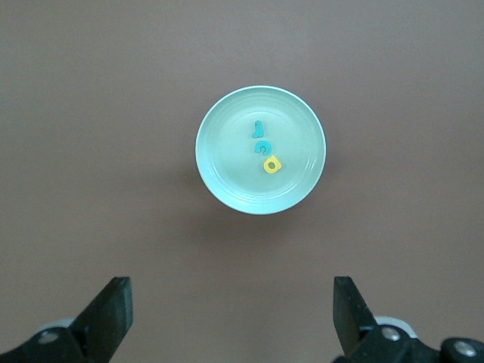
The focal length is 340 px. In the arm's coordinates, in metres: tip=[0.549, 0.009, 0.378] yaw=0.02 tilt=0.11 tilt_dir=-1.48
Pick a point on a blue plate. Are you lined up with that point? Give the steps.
Blue plate: pixel (231, 155)
Spot straight below the gripper: (247, 147)
Offset right in the picture ≈ -0.024 m
Offset up in the picture ≈ -0.012 m
Picture right, in the arm's axes = (cos(yaw), sin(yaw)) = (cos(0.02), sin(0.02)) = (1.000, 0.020)
Picture up, in the arm's axes = (-sin(yaw), cos(yaw)) = (-0.020, 1.000)
Move = offset right × picture right + offset up × picture up = -0.024 × (1.000, 0.020) + (-0.012) × (-0.020, 1.000) = (-0.024, -0.012) m
Goal = tip + move = (0.549, 0.009) + (-0.024, -0.012) = (0.525, -0.003) m
Distance to move = √((-0.024)² + (-0.012)²) = 0.027 m
Lined up (within 0.02 m)? 0.027 ≥ 0.02, so no
